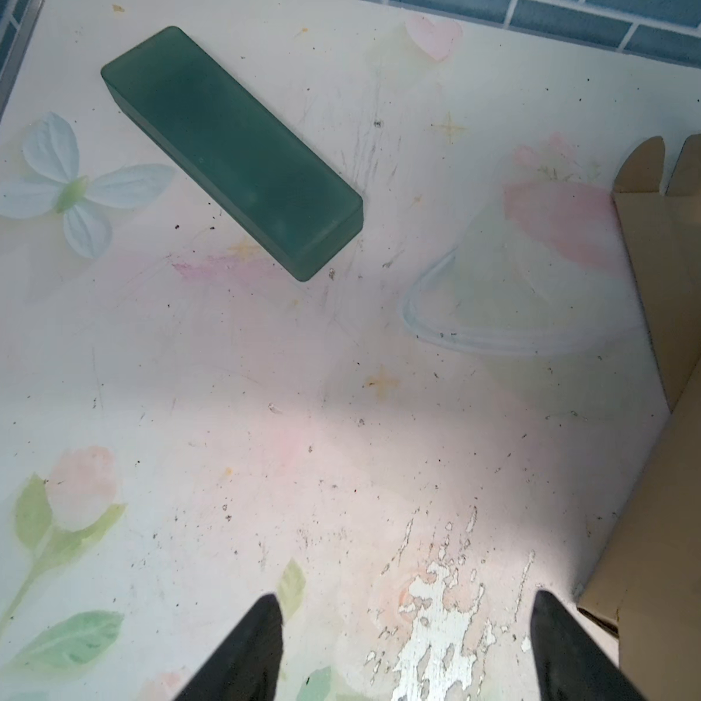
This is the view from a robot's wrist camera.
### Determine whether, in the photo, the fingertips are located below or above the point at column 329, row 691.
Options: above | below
above

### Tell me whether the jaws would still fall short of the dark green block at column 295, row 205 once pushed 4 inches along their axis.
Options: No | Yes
Yes

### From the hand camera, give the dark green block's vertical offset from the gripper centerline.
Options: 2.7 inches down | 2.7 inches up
2.7 inches up

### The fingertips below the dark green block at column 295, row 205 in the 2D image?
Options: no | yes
yes

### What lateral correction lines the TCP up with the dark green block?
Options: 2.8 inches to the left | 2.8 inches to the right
2.8 inches to the left

